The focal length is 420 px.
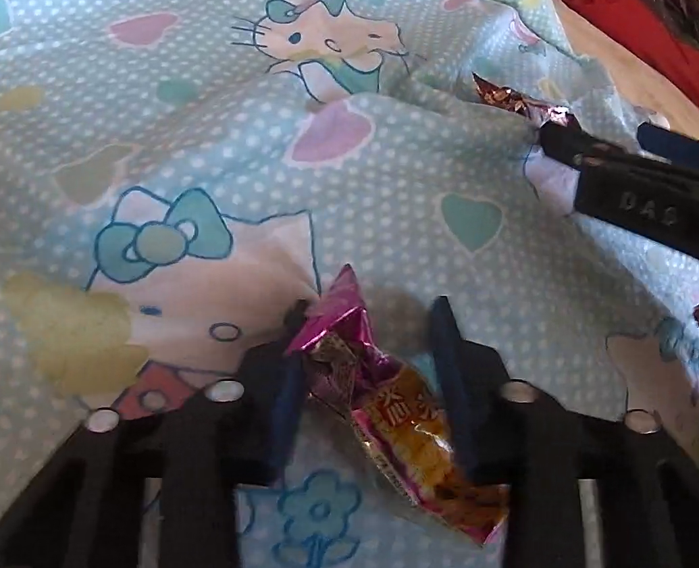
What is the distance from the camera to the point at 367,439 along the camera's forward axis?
9.8 cm

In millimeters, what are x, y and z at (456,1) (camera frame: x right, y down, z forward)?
(75, -197, 237)

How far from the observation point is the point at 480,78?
0.20m

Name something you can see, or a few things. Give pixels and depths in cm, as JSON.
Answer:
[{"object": "brown wrapper", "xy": [516, 101], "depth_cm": 19.8}, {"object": "light blue cartoon-cat sheet", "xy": [98, 138], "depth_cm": 11.8}]

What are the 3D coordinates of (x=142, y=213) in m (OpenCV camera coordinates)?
(-0.062, -0.019, 0.112)

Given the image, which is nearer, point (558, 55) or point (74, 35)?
point (74, 35)

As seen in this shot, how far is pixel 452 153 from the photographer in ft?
0.55

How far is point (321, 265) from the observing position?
129 millimetres

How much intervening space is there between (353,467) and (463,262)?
8.2 centimetres

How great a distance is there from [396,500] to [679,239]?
0.12 metres

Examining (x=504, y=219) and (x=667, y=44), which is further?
(x=667, y=44)

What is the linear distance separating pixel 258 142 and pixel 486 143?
0.10m

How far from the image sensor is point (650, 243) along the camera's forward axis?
0.20 meters

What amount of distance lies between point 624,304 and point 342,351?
141 mm

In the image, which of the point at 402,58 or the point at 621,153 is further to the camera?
the point at 402,58

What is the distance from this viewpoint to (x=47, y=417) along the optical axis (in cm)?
8.2

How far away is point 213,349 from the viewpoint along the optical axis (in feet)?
0.35

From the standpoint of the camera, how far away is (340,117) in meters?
0.14
